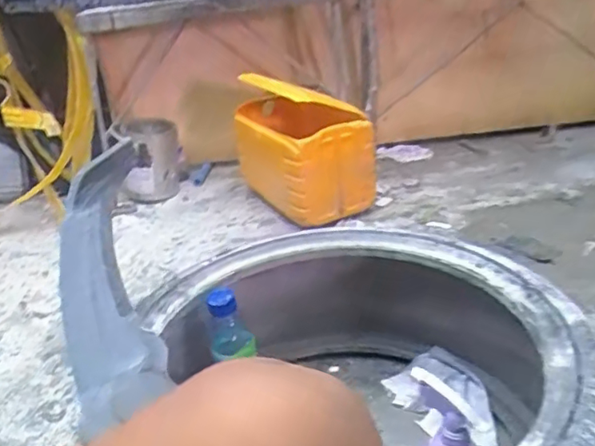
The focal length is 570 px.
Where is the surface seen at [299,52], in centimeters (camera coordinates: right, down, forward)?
(0.6, -55.7, 187.6)

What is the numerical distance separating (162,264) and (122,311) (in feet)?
2.159

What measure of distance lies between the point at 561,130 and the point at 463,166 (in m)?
0.300

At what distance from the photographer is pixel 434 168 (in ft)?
5.622

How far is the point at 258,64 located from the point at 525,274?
3.897 ft

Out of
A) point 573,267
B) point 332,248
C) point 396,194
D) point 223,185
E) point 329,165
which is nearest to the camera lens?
point 332,248

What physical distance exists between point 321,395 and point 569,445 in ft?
1.138

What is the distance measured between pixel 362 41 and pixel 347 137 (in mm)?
654

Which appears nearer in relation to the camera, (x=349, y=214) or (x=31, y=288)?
(x=31, y=288)

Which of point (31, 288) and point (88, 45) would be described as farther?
point (88, 45)

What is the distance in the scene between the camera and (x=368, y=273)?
0.931 meters

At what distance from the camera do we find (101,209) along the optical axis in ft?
3.246

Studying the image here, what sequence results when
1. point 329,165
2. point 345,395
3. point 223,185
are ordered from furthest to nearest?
1. point 223,185
2. point 329,165
3. point 345,395

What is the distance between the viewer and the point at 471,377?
884mm

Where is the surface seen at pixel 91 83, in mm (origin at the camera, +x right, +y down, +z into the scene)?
(-618, -419, 1709)

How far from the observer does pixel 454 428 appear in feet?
2.048

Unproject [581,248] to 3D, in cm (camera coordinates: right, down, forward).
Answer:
(59.1, 5.4, 121.5)

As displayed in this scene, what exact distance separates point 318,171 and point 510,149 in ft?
2.322

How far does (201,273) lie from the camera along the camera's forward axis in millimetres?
843

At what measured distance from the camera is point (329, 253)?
931 millimetres

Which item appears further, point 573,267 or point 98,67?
point 98,67

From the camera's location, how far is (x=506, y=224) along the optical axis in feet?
4.528

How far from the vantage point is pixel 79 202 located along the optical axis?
3.202ft
